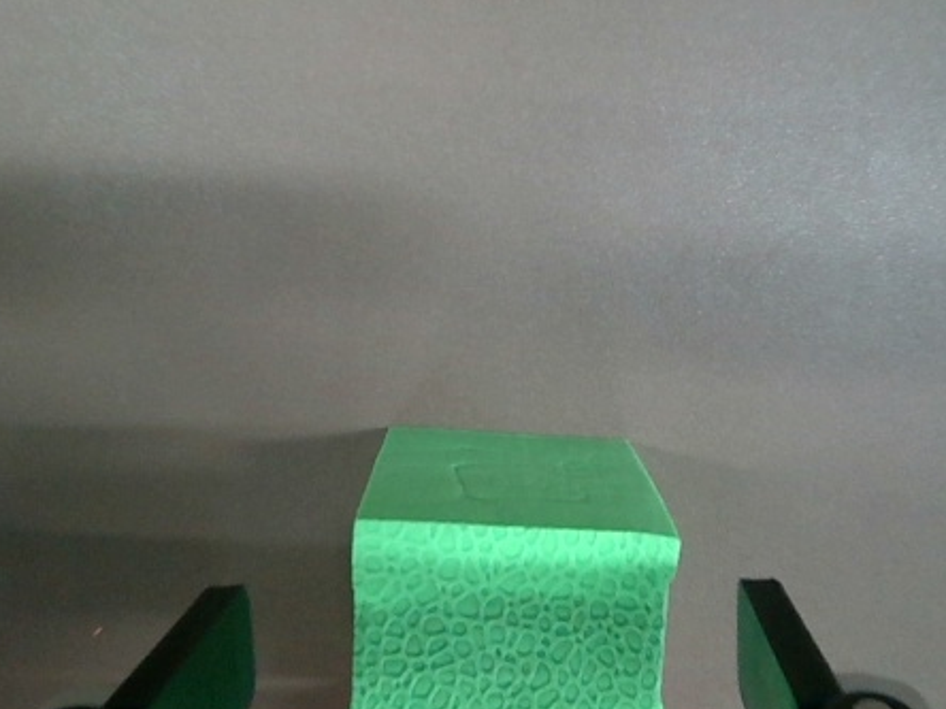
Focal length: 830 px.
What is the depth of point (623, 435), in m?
0.210
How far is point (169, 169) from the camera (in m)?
0.195
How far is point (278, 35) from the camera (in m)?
0.194
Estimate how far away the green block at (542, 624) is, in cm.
14.6
